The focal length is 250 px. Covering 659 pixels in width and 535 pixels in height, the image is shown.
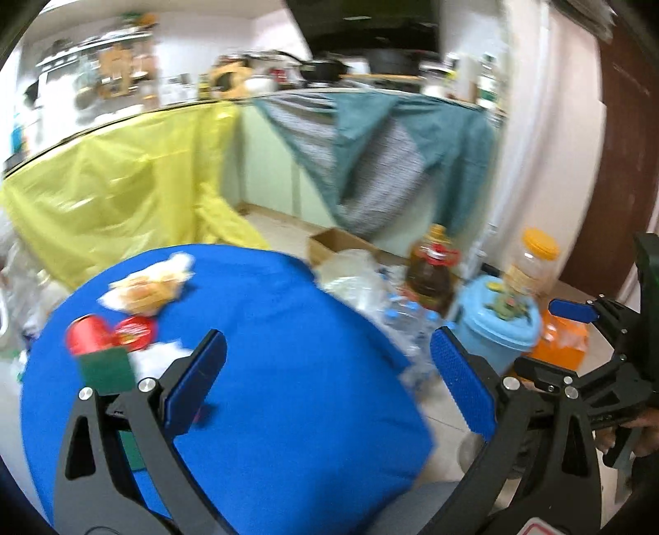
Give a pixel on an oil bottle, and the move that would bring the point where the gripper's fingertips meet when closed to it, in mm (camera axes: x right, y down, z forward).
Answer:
(431, 275), offset (309, 1, 575)

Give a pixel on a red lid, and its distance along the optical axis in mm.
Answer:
(133, 329), 250 mm

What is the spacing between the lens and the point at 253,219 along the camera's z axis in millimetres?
1522

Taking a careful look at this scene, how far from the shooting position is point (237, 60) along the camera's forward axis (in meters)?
1.218

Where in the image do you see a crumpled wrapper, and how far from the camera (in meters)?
(144, 289), 0.276 meters

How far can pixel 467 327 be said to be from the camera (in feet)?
1.990

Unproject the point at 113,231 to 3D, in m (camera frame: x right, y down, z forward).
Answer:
(-0.986, -0.143, 0.850)

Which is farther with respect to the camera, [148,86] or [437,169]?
[148,86]

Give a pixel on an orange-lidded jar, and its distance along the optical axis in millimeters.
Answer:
(533, 264), 500 millimeters

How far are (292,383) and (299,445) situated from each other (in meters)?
0.067

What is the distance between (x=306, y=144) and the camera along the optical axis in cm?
106.2

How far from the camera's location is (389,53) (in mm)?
854

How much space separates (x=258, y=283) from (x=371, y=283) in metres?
0.415

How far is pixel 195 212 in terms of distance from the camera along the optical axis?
3.871 ft

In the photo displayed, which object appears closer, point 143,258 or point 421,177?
point 143,258

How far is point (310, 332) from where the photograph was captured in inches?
11.36

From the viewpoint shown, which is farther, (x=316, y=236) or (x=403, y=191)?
(x=316, y=236)

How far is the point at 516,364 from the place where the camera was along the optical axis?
13.4 cm

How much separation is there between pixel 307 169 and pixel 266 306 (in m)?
0.949

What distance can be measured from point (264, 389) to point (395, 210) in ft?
2.819

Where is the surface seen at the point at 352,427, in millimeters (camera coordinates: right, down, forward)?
(24, 150, 194)

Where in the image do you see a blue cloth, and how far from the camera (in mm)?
(288, 391), 222 mm

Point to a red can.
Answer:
(83,339)
